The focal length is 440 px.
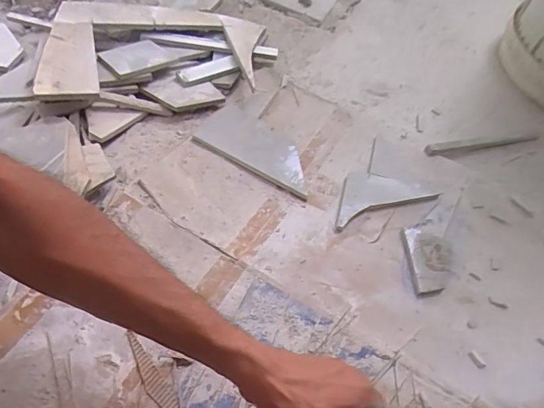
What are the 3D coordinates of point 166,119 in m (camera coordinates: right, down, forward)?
(-0.167, -0.129, 0.682)

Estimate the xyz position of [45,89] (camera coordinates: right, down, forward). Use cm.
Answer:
(-30.5, -15.4, 57.5)

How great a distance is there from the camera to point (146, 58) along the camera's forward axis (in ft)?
2.263

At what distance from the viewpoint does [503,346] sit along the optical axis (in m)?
0.509

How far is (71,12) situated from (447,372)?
76.5 cm

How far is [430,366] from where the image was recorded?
0.475 meters

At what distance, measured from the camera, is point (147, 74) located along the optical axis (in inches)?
26.89

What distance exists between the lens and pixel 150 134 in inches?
25.65

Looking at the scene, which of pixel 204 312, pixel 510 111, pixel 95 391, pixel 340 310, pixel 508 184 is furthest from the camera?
pixel 510 111

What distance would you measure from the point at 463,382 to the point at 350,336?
123mm

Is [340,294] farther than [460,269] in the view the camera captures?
No

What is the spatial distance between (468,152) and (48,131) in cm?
60.5

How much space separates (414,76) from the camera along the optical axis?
806 mm

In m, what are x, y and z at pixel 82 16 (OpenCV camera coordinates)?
(-0.316, -0.309, 0.728)

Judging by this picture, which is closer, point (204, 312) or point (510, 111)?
point (204, 312)

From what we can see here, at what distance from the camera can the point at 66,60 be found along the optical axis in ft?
2.115

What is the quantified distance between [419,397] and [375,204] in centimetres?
25.2

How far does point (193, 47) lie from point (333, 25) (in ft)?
0.942

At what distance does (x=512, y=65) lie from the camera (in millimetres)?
792

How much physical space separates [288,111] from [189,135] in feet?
0.531

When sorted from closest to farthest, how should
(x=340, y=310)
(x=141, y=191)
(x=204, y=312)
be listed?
(x=204, y=312), (x=340, y=310), (x=141, y=191)

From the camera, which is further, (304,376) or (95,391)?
(95,391)

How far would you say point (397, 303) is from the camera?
1.696 feet
